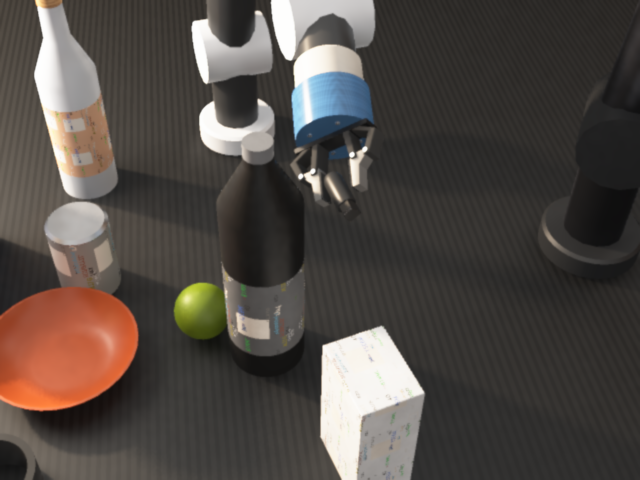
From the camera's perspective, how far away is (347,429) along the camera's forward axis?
82.8 cm

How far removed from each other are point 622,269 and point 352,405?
491 millimetres

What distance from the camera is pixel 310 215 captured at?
1.189m

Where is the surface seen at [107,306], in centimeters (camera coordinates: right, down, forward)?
(-25.6, 8.0, 103.6)

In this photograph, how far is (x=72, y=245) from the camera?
994 millimetres

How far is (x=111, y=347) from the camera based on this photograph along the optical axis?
3.327 feet

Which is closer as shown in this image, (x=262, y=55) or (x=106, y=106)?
(x=262, y=55)

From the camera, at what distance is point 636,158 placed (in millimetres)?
976

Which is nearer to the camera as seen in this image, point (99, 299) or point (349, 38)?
point (349, 38)

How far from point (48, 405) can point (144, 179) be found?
40.0cm

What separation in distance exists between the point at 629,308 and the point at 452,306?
0.221m

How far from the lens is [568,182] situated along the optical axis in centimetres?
124.5

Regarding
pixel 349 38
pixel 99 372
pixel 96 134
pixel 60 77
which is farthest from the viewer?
pixel 96 134

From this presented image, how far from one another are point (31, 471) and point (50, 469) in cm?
5.7

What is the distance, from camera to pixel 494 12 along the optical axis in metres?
1.577

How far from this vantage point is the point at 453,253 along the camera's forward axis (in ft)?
3.741

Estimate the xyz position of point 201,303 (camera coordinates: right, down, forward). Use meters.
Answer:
(-0.136, 0.073, 0.990)
